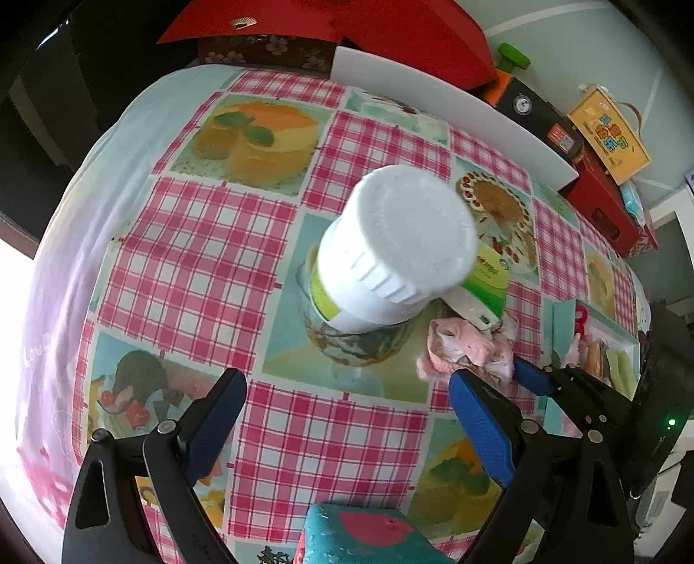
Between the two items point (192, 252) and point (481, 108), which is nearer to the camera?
point (192, 252)

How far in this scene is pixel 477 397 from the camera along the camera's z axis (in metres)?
0.087

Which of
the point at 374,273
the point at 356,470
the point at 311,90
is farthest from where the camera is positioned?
the point at 311,90

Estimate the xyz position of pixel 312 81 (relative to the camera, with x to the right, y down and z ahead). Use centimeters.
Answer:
(-3.7, -23.6, 21.7)

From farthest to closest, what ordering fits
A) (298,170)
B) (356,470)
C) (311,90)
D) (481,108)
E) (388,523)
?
(481,108) → (311,90) → (298,170) → (356,470) → (388,523)

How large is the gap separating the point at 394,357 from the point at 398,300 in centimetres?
9.5

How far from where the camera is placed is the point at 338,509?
13.0 cm

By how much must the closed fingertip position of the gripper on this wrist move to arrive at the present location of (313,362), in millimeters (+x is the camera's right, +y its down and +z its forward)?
(-20, 5, 32)

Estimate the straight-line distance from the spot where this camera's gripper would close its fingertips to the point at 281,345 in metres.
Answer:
0.050

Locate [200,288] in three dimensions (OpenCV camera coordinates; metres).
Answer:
(-0.093, -0.006, 0.153)

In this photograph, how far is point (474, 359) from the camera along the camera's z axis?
0.164m

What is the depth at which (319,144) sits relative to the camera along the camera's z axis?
0.198m

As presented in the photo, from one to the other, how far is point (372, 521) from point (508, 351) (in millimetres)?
150

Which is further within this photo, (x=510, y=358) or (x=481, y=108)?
(x=481, y=108)

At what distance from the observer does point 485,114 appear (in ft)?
0.825

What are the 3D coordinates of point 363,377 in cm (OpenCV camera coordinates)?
(1.2, 5.1, 16.7)

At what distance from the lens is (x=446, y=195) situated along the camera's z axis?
0.089 meters

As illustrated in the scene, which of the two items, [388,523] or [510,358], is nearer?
[388,523]

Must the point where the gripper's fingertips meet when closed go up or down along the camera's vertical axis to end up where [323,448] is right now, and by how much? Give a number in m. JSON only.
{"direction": "down", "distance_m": 0.061}

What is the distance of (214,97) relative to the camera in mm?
189

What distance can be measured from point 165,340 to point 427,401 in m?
0.180

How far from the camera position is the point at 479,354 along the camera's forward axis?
0.534ft

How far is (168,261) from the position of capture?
0.491ft

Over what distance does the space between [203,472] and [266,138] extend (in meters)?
0.230

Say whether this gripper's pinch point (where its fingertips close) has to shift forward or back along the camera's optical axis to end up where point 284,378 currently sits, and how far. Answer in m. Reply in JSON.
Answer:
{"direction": "forward", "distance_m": 0.026}

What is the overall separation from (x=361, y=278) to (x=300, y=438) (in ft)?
0.382

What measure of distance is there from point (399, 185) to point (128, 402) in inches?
7.72
